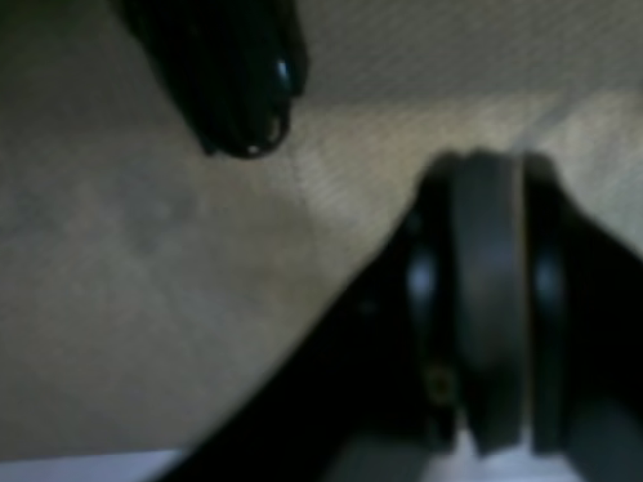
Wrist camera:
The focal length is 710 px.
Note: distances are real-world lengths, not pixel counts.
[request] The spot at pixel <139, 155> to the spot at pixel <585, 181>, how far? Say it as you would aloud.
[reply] Four hundred fifty-three millimetres
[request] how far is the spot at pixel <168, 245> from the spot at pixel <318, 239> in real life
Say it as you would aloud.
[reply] One hundred fifty-nine millimetres
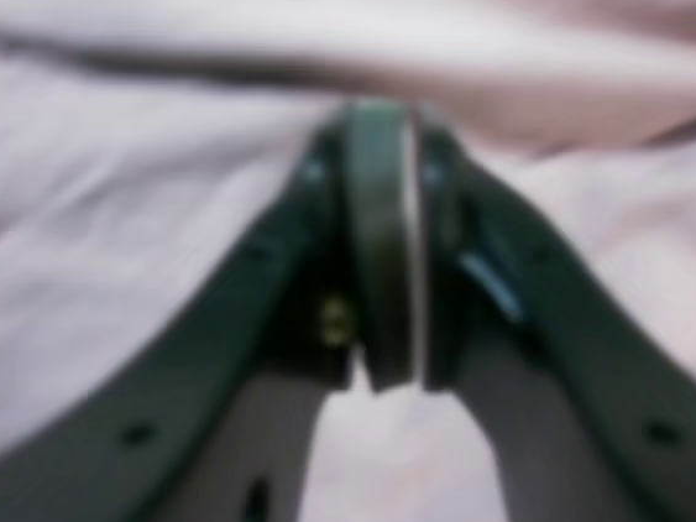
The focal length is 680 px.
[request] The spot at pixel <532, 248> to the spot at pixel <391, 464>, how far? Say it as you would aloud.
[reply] One hundred seventeen millimetres
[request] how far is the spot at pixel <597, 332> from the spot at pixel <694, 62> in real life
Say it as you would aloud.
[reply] One hundred fifty-one millimetres
